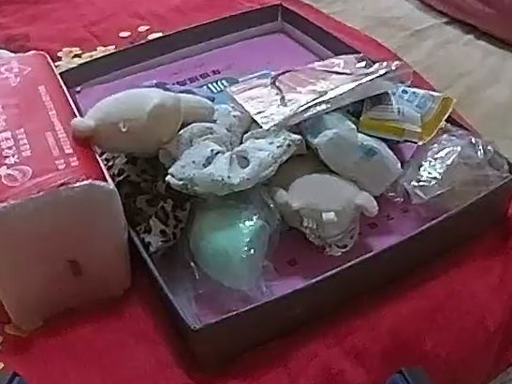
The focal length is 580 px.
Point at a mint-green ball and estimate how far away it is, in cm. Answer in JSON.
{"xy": [233, 229], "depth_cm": 29.4}
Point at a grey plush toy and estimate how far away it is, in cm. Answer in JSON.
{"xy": [144, 123], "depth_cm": 29.7}
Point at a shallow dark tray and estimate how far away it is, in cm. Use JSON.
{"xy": [359, 280], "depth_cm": 29.4}
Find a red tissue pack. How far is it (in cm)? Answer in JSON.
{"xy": [30, 151], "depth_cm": 30.0}
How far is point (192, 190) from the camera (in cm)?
30.1
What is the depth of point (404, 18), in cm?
54.6
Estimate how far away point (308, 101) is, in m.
0.318
